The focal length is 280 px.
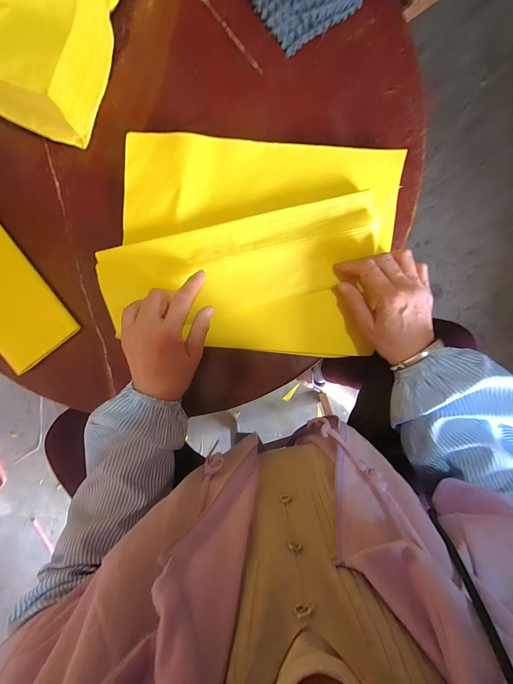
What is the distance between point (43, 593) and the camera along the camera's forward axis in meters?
0.27

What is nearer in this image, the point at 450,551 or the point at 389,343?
the point at 450,551

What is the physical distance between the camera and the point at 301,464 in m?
0.30

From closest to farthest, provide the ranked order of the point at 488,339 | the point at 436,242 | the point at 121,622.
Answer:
1. the point at 121,622
2. the point at 436,242
3. the point at 488,339

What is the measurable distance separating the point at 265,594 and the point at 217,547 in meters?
0.04

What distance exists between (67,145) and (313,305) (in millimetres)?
394

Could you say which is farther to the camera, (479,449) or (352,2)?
(352,2)

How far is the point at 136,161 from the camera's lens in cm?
36.6

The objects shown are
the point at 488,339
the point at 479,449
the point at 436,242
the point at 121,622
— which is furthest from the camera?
the point at 488,339

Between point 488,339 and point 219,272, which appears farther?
point 488,339

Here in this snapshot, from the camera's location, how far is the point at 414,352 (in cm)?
32.1

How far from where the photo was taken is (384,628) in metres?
0.16

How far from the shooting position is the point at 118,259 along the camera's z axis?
0.36m

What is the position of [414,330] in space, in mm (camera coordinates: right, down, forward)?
(177, -12, 317)

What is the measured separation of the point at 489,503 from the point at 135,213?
0.48m

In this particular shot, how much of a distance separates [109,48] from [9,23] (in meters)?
0.11

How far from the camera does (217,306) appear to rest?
0.38 metres

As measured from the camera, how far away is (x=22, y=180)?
390 millimetres

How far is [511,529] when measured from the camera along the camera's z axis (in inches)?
7.75

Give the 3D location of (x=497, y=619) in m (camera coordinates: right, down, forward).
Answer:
(0.129, 0.148, 0.152)

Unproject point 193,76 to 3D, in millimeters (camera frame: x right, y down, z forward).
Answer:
(-84, -354, 378)

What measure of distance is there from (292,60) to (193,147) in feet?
0.60

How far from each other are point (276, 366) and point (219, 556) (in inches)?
9.91
